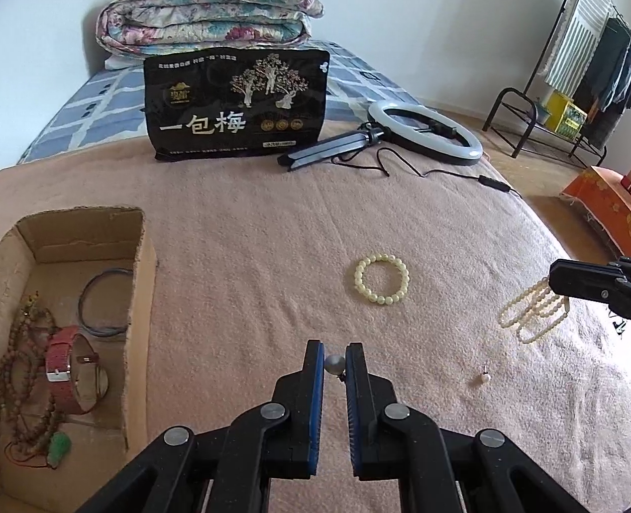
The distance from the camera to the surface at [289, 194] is 0.371 m.
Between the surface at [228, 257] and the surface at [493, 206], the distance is 0.417 m.
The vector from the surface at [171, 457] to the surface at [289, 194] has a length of 0.337 m.
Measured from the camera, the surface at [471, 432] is 0.208 m away.
